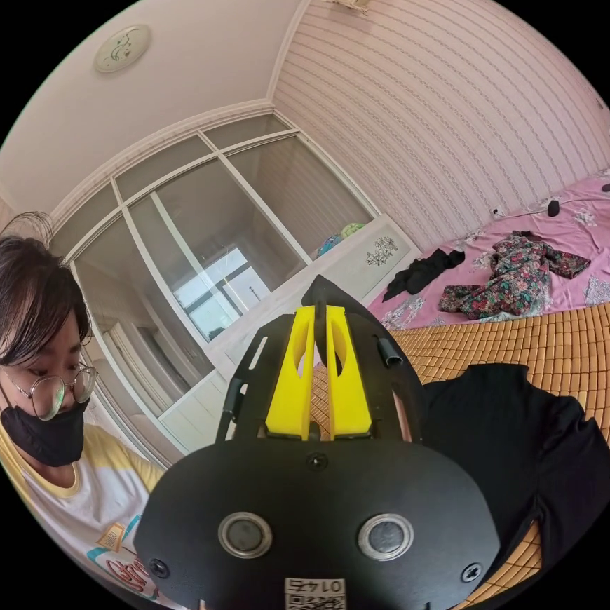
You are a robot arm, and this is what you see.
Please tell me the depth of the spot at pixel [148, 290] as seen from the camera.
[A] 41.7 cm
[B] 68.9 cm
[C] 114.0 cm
C
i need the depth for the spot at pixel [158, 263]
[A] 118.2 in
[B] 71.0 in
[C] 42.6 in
C
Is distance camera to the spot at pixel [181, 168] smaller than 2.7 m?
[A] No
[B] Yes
B
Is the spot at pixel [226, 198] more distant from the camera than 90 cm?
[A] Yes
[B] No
A
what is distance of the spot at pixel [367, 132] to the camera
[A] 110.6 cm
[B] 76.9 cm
A
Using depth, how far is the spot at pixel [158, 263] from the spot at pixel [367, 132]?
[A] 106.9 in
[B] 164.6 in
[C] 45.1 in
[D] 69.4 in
D
